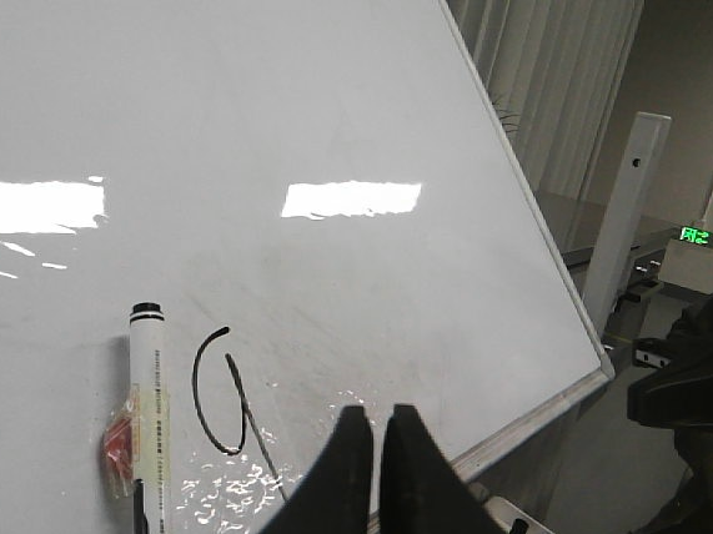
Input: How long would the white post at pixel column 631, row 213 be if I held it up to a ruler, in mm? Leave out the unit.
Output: 257
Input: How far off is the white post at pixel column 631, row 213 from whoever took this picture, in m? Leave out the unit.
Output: 0.733
